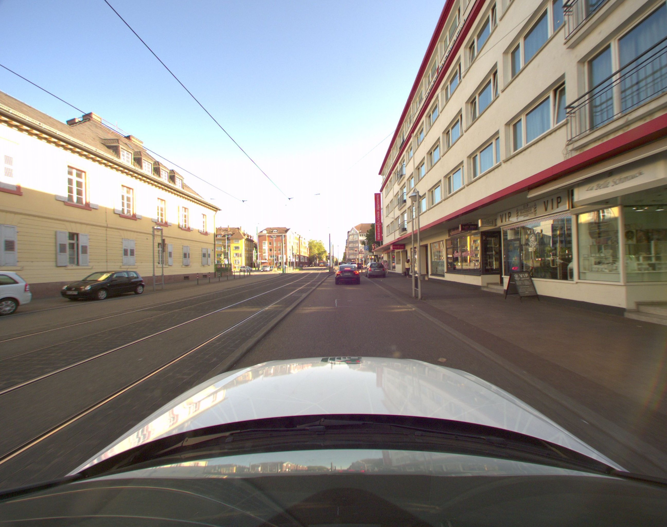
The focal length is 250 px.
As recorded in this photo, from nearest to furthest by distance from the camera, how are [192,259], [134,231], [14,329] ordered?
[14,329], [134,231], [192,259]

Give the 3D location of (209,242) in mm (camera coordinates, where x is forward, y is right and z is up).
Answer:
(30836, -15854, 2334)

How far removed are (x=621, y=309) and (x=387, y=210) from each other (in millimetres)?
32129

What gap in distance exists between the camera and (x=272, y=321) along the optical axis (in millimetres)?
6349

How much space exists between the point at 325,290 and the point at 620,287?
11.2m

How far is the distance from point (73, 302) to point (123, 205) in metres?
13.1

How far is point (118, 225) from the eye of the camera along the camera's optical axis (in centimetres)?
1834

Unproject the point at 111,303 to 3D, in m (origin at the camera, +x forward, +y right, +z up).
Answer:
(11.58, -10.53, -1.90)

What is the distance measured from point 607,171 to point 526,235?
5.58 metres

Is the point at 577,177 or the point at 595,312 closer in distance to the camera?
the point at 577,177

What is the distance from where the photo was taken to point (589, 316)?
6071mm

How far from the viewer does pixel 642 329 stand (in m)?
4.90

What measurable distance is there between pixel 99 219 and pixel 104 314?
13.0m

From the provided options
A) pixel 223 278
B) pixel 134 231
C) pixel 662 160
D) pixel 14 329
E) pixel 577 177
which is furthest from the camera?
pixel 223 278

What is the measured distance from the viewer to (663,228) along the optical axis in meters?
6.85

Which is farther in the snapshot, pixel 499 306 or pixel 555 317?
pixel 499 306

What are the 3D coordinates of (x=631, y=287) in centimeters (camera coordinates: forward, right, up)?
(591, 695, -60)

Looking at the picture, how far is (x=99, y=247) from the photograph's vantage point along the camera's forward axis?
1689 cm

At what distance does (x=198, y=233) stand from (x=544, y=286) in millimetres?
30881

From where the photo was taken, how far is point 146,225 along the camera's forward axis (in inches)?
825

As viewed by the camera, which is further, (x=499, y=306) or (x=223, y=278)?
(x=223, y=278)

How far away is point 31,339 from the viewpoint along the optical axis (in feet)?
17.0

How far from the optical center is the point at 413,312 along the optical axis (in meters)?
7.70
